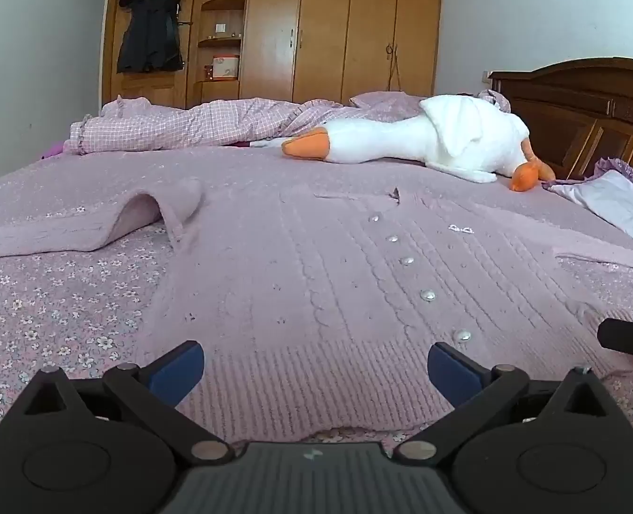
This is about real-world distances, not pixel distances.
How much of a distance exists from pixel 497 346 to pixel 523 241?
0.297 meters

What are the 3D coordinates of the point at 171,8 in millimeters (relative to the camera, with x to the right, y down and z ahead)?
(-1364, -2367, 2530)

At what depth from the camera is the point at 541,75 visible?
4.797 feet

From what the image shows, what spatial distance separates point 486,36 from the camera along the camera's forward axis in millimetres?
1946

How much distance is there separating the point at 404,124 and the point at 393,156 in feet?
0.341

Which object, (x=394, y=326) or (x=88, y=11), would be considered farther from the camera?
(x=88, y=11)

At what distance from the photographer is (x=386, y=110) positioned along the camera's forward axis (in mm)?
1383

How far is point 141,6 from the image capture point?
2.428 metres

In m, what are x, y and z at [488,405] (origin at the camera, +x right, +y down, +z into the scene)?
(0.041, 0.035, 0.071)

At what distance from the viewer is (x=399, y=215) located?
0.515 m

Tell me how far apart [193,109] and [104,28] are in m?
3.000

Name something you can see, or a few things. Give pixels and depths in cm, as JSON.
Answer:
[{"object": "rumpled checked quilt", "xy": [183, 123], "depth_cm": 95.3}, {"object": "pink floral cover", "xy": [32, 326], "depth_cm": 21.0}, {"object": "white plush goose", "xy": [433, 142], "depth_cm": 96.6}, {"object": "small lilac knit cardigan", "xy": [315, 269], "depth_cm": 33.4}]

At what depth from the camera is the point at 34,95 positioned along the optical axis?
5.775 feet

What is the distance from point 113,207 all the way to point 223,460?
492 mm

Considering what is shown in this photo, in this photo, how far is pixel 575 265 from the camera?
0.420 metres

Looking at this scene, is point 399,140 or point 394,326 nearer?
point 394,326

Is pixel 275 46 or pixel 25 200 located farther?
pixel 275 46

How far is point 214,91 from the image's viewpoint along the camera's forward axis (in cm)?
270.1
